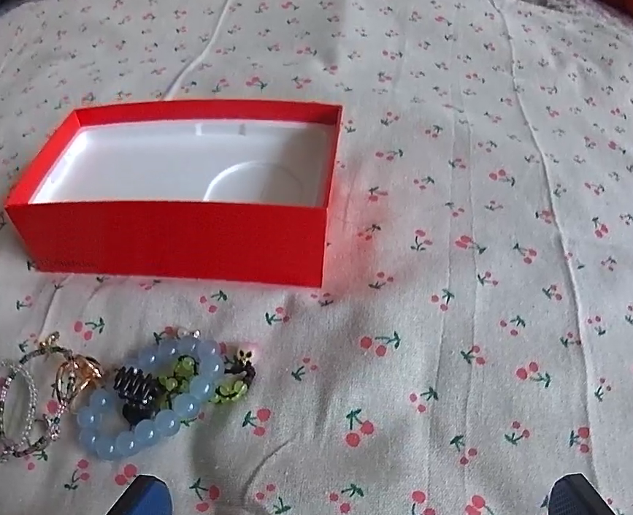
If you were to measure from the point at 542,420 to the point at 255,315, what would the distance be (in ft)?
0.496

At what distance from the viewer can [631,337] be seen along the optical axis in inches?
8.39

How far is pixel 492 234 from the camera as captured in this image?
261mm

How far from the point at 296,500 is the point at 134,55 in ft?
1.474

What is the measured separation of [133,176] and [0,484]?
0.599ft

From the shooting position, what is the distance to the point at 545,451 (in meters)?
0.174

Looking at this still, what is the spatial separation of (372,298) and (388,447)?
76 mm

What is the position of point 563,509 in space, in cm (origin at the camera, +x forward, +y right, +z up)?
(8.2, 5.8, -5.7)

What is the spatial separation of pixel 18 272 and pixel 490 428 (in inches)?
11.38

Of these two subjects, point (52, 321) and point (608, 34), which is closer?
point (52, 321)

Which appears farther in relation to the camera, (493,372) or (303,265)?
(303,265)

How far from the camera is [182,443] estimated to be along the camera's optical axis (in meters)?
0.184

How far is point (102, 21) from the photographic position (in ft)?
1.453

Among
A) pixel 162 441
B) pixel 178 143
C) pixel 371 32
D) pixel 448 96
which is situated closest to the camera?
pixel 162 441

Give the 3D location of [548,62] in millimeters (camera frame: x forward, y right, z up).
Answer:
(397, 231, 218)

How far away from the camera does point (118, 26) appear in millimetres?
436

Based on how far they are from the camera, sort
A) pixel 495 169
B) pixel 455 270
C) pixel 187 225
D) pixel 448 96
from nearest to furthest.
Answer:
pixel 187 225 → pixel 455 270 → pixel 495 169 → pixel 448 96

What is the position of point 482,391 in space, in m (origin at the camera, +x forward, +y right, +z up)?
(0.195, 0.078, -0.062)

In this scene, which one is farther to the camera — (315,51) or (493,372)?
(315,51)

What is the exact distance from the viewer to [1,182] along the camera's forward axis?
0.978ft

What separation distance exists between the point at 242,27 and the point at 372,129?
21.7cm

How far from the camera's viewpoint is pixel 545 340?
0.212 m

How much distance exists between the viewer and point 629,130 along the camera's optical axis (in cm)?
35.2
